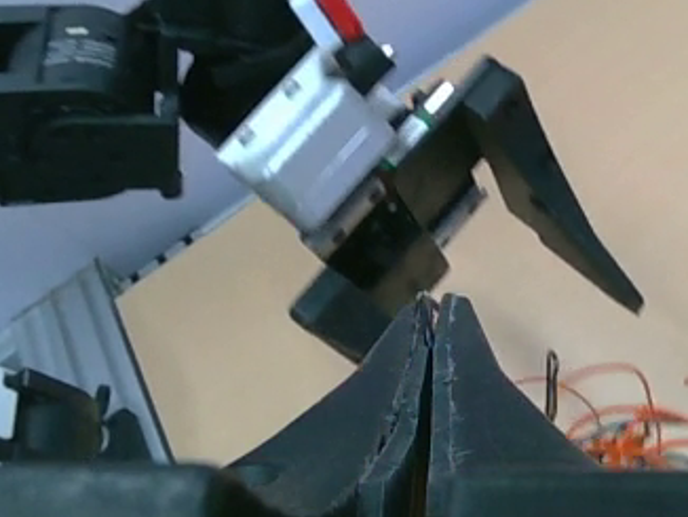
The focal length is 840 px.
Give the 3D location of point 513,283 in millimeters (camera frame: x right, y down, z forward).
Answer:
(122, 18, 588)

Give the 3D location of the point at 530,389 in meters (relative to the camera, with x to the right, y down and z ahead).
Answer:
(0.121, 0.084, 0.533)

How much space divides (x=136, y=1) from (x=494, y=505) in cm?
72.4

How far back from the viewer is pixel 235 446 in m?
0.61

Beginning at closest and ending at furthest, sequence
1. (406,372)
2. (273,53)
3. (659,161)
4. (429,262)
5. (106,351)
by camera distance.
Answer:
(406,372) < (273,53) < (429,262) < (659,161) < (106,351)

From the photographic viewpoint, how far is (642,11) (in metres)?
0.70

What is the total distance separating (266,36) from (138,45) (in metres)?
0.07

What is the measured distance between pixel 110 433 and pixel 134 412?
0.02m

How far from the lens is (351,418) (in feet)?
0.30

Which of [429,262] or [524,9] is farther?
[524,9]

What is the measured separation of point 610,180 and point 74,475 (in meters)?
0.61

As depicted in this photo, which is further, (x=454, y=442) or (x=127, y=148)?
(x=127, y=148)

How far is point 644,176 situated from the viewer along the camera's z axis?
0.59m

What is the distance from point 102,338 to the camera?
746 millimetres

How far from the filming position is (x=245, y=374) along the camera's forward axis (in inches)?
25.60

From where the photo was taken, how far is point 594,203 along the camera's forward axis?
59.8 centimetres

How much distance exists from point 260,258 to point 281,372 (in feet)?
0.40

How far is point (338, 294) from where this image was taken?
295 mm

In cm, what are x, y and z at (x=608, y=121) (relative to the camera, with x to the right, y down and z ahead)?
(21.1, -10.9, 64.0)

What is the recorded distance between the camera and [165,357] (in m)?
0.70

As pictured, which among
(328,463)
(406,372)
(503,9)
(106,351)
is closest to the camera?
(328,463)

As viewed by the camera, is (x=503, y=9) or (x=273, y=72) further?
(x=503, y=9)

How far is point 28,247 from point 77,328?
92 mm
